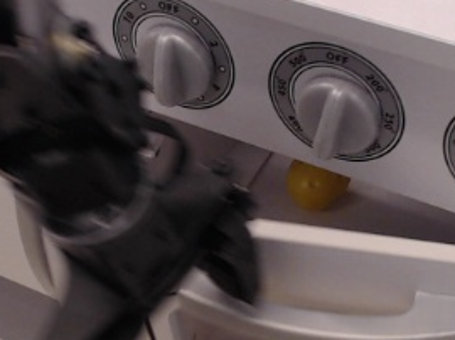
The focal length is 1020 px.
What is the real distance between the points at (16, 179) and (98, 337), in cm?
7.6
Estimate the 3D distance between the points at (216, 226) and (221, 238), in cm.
0.5
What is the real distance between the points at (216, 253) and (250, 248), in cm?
1.4
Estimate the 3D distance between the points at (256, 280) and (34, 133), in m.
0.141
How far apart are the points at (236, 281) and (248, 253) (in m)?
0.022
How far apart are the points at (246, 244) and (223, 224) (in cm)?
1.6
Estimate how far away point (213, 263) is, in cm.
42.8
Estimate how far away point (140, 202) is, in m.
0.334
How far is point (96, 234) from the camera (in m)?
0.332
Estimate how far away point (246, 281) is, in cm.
41.9
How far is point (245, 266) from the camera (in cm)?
41.1
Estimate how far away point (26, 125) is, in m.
0.320
